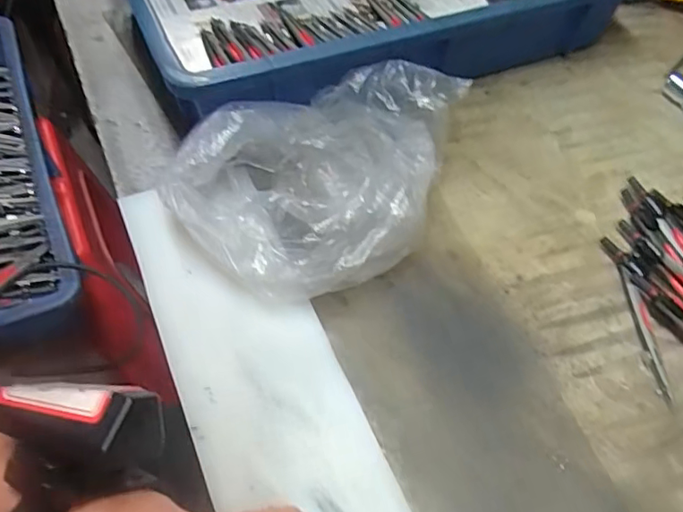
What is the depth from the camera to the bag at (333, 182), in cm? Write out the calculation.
Edge pixels: (163, 176), (467, 91)
True span parallel to the image plane ≈ 22.8 cm
Span in the image = √((467 − 163)² + (176 − 91)²) = 316 px
Focal length ≈ 530 px
Distance = focal length × true span / span in the image = 530 × 22.8 / 316 = 38.2 cm
